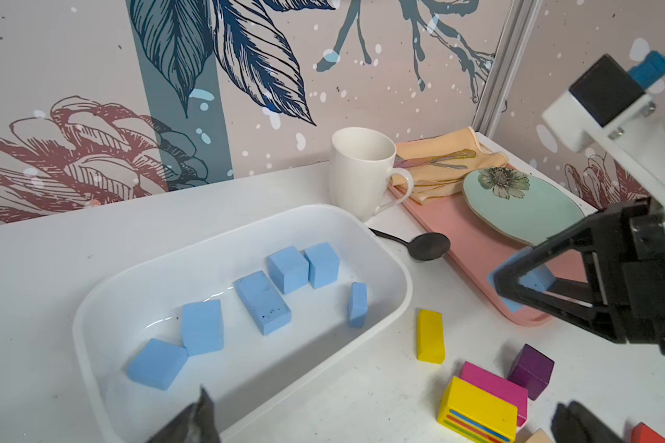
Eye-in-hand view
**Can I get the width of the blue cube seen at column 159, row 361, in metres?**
0.036 m

